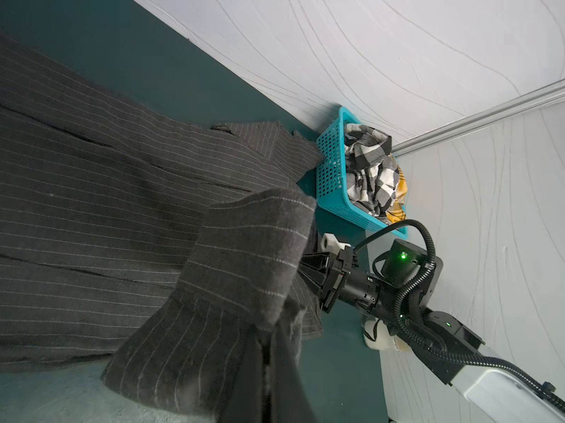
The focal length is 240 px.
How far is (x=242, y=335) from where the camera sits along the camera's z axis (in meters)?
0.10

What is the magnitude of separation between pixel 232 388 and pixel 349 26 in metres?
0.52

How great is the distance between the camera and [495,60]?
1.637 ft

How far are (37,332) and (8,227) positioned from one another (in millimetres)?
104

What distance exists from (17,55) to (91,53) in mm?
79

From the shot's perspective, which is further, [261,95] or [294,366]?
[261,95]

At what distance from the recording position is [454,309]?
0.63m

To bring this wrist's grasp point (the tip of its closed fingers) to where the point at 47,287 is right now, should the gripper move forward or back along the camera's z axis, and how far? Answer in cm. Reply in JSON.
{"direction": "forward", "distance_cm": 13.5}

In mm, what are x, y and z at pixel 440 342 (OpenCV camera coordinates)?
(201, 157, 326)

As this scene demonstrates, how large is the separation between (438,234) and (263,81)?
0.59 metres

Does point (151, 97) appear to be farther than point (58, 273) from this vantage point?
Yes

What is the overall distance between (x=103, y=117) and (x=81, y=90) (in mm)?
38

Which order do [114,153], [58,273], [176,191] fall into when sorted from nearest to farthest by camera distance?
[58,273] → [114,153] → [176,191]

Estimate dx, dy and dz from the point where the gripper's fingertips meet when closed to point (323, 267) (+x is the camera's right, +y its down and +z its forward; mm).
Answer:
(76, 39, 315)

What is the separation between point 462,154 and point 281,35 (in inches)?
22.45

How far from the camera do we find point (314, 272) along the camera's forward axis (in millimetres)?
411

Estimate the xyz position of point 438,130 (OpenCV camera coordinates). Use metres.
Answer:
(0.440, -0.216, 0.710)

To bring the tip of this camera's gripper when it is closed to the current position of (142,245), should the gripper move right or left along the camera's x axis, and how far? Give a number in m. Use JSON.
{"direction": "left", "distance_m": 0.178}

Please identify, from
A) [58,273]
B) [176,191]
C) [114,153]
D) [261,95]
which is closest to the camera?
[58,273]

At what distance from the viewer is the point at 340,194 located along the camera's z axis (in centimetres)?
54.1

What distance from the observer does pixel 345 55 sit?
0.48 m

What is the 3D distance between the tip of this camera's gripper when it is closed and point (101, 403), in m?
0.28

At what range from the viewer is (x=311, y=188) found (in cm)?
61.3

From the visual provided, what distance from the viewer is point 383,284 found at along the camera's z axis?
0.40 metres

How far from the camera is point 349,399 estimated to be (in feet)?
1.79

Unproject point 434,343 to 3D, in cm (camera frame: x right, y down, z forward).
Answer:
(19.6, 16.1, 33.0)

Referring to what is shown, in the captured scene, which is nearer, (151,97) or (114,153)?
(114,153)
